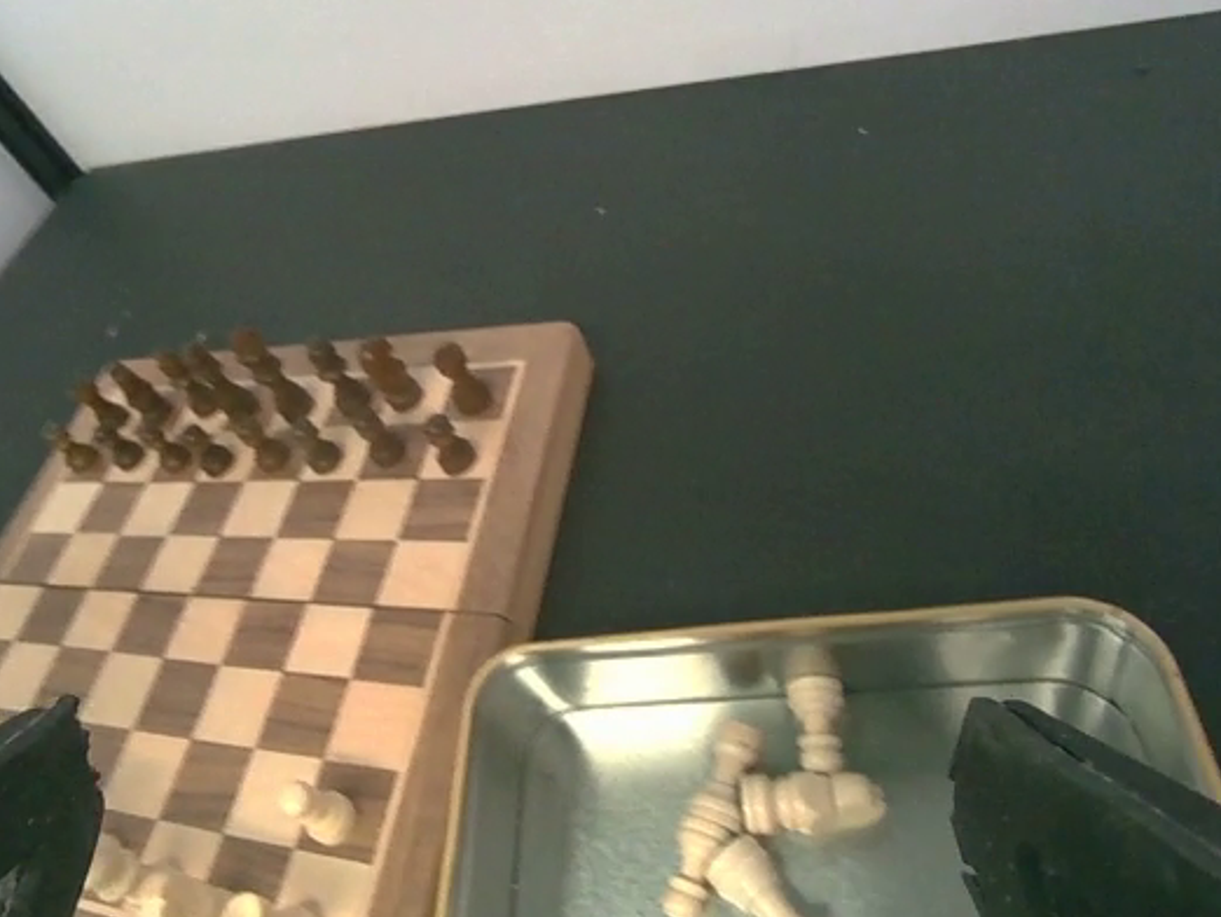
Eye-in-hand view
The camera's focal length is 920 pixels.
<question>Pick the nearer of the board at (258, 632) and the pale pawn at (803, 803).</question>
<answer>the pale pawn</answer>
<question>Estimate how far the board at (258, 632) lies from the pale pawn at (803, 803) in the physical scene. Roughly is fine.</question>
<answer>around 8 inches</answer>
